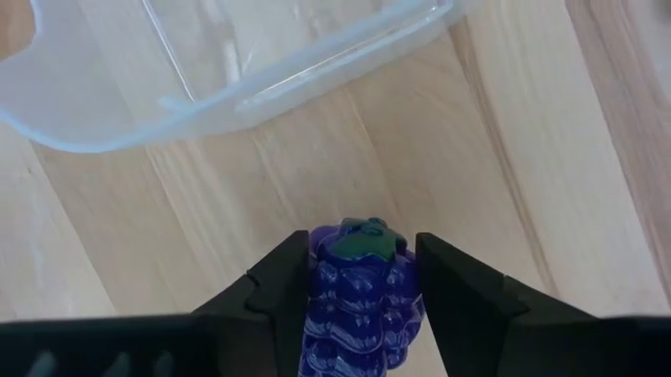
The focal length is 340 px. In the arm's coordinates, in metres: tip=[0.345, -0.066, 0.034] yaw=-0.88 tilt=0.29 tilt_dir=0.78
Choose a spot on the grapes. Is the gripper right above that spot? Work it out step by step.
Grapes: pixel (361, 297)
Where the gripper would land: (369, 251)
Gap right in the image ≈ -0.003 m
Gap up in the image ≈ -0.009 m
Image right, in the arm's axes = (cos(yaw), sin(yaw)) = (cos(-0.88), sin(-0.88)) = (0.637, -0.771)
Image up, in the arm's axes = (-sin(yaw), cos(yaw)) = (0.771, 0.637)
Move = gap right × image right + gap up × image up = -0.003 × (0.637, -0.771) + (-0.009) × (0.771, 0.637) = (-0.009, -0.003) m
New position = tip + move = (0.345, -0.066) + (-0.009, -0.003) = (0.336, -0.069) m
Length of the move = √((-0.009)² + (-0.003)²) = 0.009 m
Lined up (within 0.02 m)? 0.009 < 0.02, so yes
